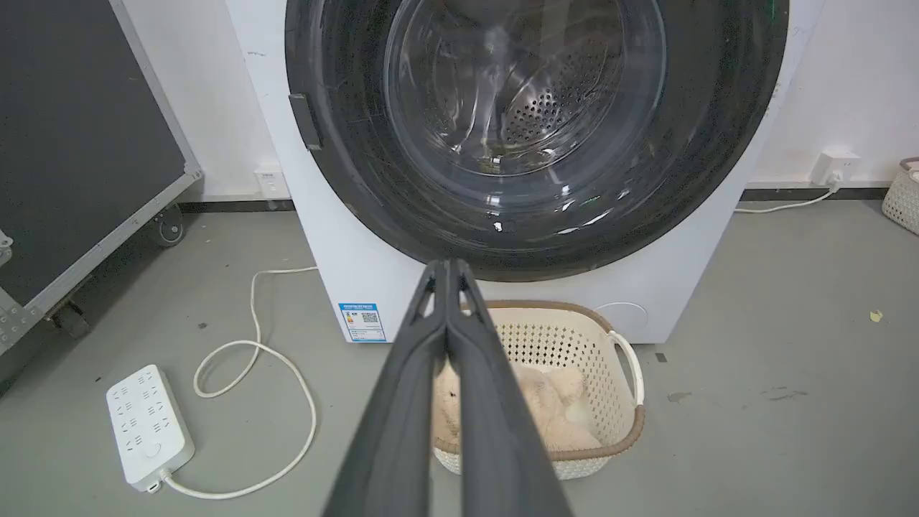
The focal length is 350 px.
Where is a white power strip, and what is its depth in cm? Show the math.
Pixel: (148, 424)
Endpoints: (117, 442), (181, 416)
Size in pixels = sqrt((181 - 117)**2 + (442 - 416)**2) = 69 px
Physical size ~ 10.8 cm
Depth = focal length * physical size / size in pixels = 350 * 10.8 / 69 = 54.8 cm
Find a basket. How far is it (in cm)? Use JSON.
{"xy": [556, 334], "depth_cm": 60.0}
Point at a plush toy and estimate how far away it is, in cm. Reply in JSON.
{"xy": [553, 388], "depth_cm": 52.7}
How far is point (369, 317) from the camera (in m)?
0.64
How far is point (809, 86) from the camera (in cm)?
83.7
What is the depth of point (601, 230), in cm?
44.3
